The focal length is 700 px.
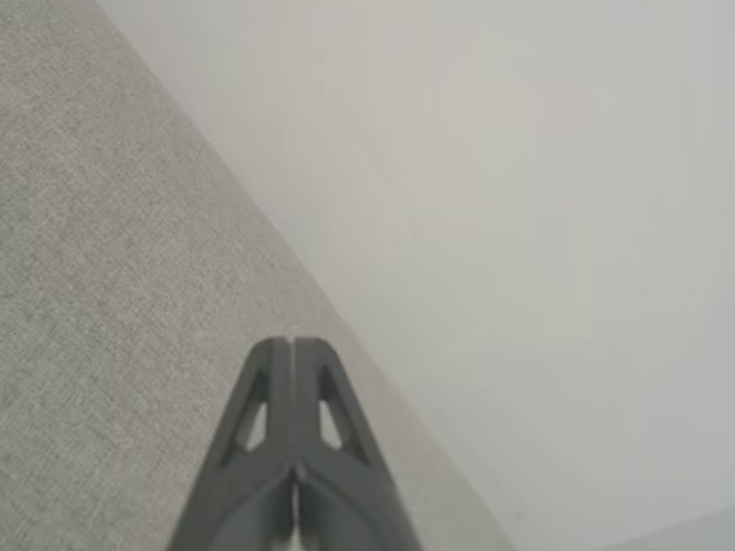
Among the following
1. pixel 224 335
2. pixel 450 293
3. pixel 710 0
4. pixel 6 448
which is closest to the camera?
pixel 6 448

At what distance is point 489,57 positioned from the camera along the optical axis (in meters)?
0.578

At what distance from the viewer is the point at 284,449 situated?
81 millimetres

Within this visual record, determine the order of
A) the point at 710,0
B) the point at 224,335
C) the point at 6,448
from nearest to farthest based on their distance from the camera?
the point at 6,448
the point at 224,335
the point at 710,0

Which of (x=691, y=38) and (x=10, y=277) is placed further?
(x=691, y=38)

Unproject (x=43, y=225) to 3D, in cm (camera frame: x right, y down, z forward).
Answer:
(-11.8, -1.8, 24.3)

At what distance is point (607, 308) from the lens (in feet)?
2.295

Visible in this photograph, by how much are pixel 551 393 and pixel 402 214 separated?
0.265 metres

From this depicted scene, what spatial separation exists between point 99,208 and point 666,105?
486 mm

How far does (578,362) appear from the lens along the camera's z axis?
2.418 feet

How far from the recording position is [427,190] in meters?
0.645

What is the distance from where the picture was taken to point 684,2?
54.4 centimetres

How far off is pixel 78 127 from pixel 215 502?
265 millimetres

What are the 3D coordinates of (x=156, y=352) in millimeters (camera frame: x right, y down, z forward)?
(-81, 29, 262)

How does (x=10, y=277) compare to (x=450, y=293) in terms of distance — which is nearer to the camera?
(x=10, y=277)

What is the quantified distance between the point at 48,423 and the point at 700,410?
2.340ft

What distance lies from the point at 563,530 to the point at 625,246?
15.57 inches

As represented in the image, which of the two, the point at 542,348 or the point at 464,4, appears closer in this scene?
the point at 464,4

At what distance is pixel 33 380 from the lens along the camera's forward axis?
0.208 m

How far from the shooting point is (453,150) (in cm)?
62.3

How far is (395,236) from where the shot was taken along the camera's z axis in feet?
2.208

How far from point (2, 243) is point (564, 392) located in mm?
643

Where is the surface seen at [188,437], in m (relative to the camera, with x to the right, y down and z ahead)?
(-0.066, 0.060, 0.255)
